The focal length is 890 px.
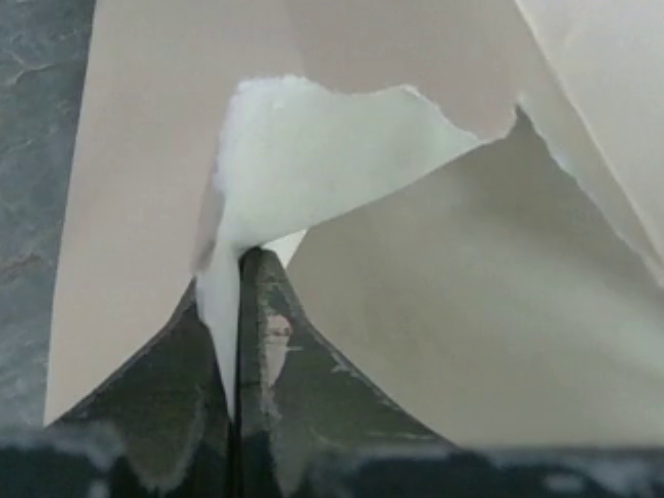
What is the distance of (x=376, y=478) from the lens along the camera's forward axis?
0.034 meters

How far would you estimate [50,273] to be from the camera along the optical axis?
0.960 feet

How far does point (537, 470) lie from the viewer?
0.115 ft

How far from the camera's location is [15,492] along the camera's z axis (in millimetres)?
33

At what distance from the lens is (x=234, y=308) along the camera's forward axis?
0.384 ft

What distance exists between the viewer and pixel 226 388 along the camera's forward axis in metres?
0.093
